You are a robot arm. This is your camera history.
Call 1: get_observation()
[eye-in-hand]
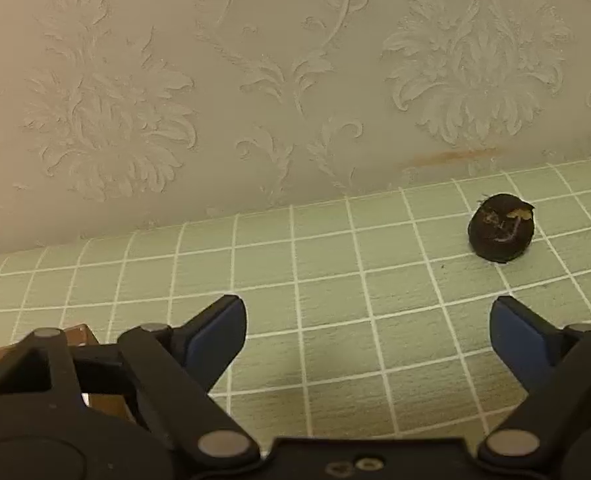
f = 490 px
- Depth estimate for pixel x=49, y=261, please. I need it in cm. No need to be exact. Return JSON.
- {"estimate_cm": 33}
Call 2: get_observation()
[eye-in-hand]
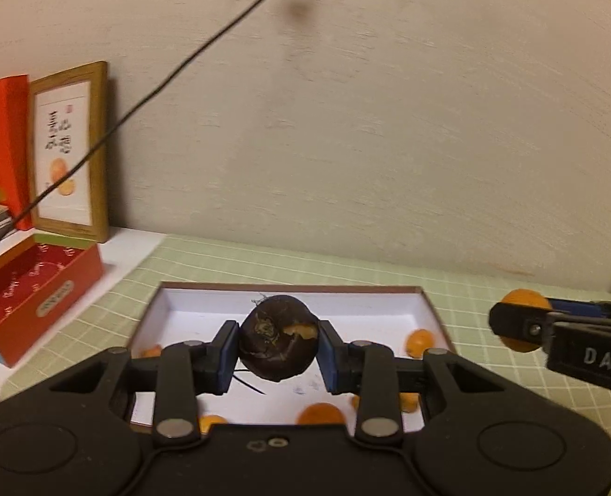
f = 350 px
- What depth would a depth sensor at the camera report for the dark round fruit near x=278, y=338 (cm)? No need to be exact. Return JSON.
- {"estimate_cm": 14}
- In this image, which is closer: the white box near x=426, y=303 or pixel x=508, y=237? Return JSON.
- {"estimate": "white box near x=426, y=303"}
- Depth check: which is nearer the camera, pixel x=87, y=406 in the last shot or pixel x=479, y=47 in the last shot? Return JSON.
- {"estimate": "pixel x=87, y=406 in the last shot"}
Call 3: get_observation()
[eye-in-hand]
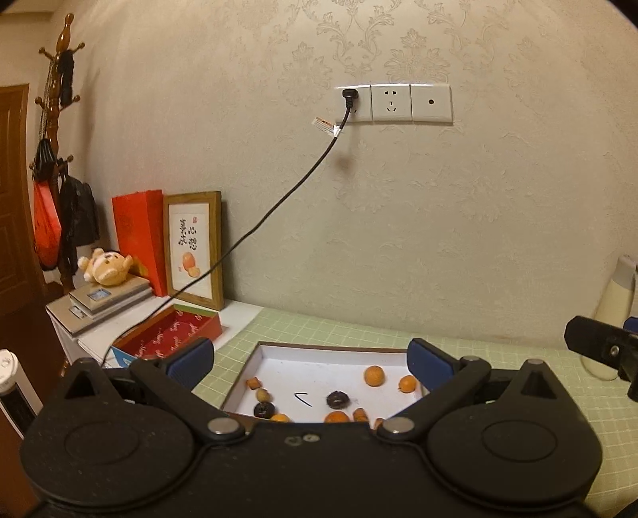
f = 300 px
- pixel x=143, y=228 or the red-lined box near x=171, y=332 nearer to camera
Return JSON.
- {"estimate": "red-lined box near x=171, y=332"}
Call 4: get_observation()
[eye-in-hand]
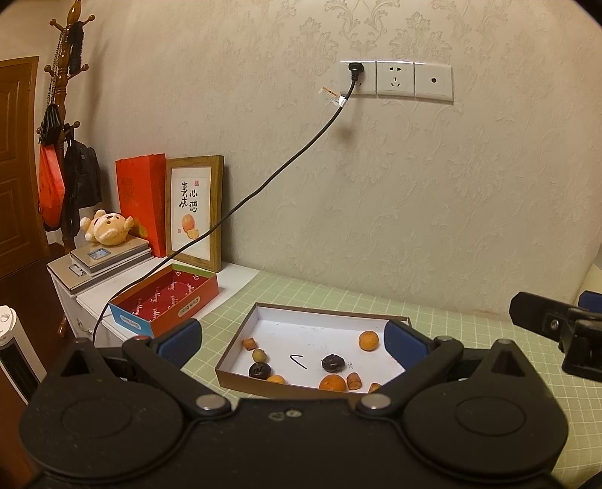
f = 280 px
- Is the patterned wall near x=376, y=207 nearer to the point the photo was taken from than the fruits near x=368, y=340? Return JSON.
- {"estimate": false}
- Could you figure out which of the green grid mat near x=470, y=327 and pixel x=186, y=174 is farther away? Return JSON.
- {"estimate": "pixel x=186, y=174"}
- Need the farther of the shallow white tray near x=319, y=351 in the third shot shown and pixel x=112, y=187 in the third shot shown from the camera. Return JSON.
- {"estimate": "pixel x=112, y=187 in the third shot shown"}
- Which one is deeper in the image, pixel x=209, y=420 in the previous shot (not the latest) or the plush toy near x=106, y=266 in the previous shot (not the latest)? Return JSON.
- {"estimate": "plush toy near x=106, y=266 in the previous shot (not the latest)"}
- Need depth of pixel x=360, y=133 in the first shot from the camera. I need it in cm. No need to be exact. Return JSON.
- {"estimate_cm": 33}
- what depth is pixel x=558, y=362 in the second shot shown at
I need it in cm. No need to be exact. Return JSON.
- {"estimate_cm": 11}
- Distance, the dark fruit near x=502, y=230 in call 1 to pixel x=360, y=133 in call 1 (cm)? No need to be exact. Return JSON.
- {"estimate_cm": 12}
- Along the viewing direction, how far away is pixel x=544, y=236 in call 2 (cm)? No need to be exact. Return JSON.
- {"estimate_cm": 50}
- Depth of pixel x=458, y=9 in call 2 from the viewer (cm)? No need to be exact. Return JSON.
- {"estimate_cm": 39}
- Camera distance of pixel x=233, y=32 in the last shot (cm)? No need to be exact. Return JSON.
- {"estimate_cm": 61}
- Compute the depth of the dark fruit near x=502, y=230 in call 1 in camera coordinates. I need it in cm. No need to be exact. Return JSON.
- {"estimate_cm": 25}
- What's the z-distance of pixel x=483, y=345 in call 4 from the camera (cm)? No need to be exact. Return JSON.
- {"estimate_cm": 49}
